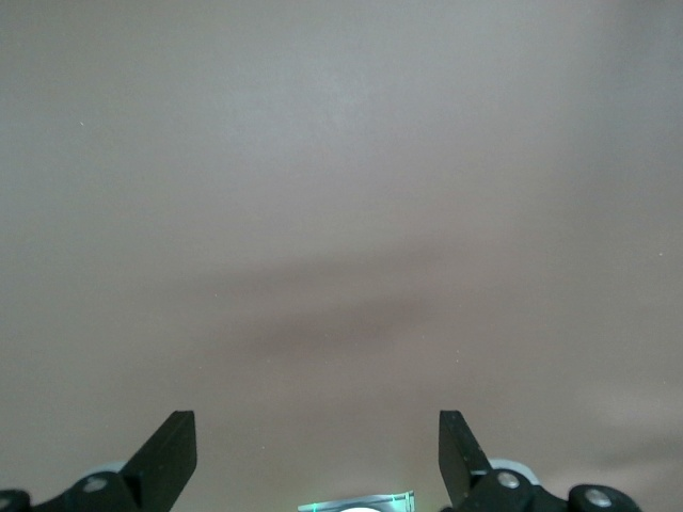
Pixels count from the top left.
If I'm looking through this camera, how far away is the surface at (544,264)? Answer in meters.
0.620 m
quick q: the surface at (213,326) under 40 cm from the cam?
No
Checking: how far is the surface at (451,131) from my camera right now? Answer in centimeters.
56.5 cm
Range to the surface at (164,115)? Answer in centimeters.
53.5 cm
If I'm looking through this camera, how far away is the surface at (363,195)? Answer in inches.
22.7 in
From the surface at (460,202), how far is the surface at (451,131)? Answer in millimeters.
98 mm
